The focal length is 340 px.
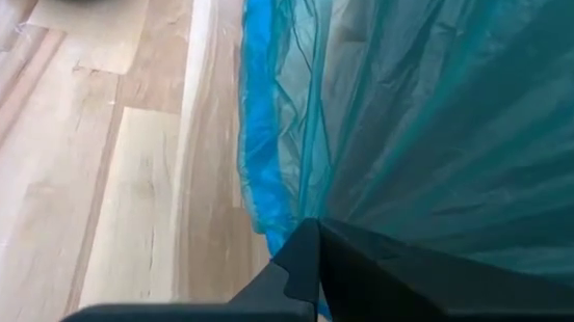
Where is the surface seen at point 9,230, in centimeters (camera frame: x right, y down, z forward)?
(-16.3, 4.1, 19.3)

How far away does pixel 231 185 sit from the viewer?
260 millimetres

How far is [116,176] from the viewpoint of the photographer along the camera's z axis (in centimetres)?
23.3

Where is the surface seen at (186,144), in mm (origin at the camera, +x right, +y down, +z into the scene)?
(-80, -13, 267)

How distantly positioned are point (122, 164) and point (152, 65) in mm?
106

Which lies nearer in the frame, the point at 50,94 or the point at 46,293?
the point at 46,293

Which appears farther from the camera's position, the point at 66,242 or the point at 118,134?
the point at 118,134

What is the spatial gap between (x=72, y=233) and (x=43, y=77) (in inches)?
5.25

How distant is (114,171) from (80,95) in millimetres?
75

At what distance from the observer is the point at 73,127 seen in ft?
0.80

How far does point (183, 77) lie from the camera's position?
0.999 feet

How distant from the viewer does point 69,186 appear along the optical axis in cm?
21.8

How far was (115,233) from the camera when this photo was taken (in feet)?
0.70

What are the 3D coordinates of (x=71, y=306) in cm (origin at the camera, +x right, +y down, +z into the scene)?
(-12.1, 8.2, 18.3)

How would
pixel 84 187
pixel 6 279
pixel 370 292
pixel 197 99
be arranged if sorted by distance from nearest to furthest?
1. pixel 370 292
2. pixel 6 279
3. pixel 84 187
4. pixel 197 99

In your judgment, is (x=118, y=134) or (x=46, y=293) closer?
(x=46, y=293)

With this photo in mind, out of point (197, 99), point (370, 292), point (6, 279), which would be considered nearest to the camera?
point (370, 292)

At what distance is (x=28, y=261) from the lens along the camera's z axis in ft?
0.62

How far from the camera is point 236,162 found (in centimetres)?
27.1

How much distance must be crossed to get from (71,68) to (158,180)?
0.407 feet

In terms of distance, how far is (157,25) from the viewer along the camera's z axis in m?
0.33

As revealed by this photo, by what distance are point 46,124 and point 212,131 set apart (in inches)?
4.66

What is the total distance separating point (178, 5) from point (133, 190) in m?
0.22
